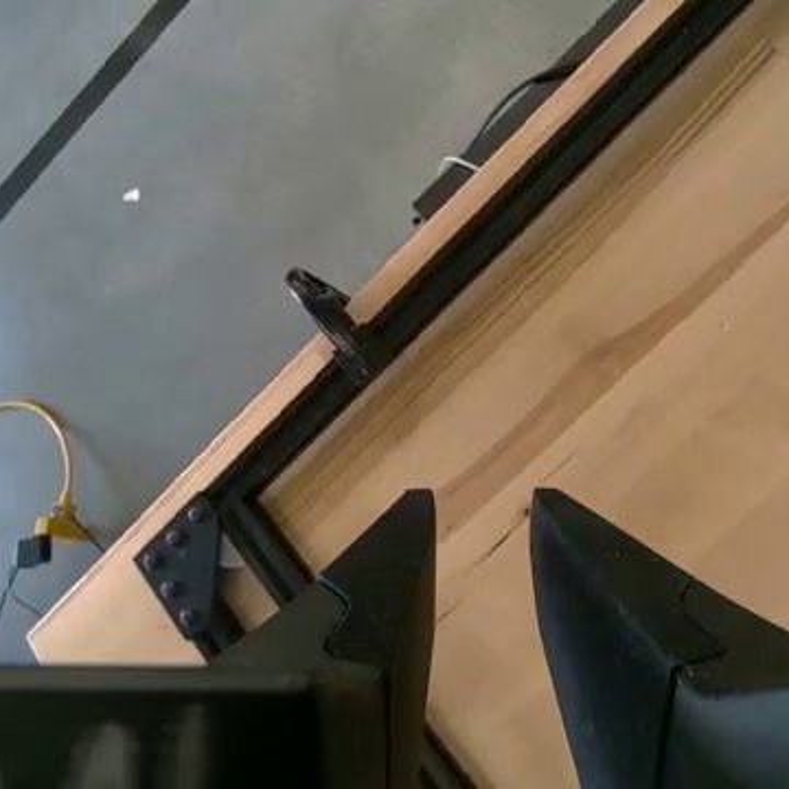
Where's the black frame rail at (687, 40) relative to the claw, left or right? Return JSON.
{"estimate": "right"}
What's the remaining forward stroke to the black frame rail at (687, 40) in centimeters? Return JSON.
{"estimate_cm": 31.7}
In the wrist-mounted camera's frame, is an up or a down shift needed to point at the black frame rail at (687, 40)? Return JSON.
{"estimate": "up"}
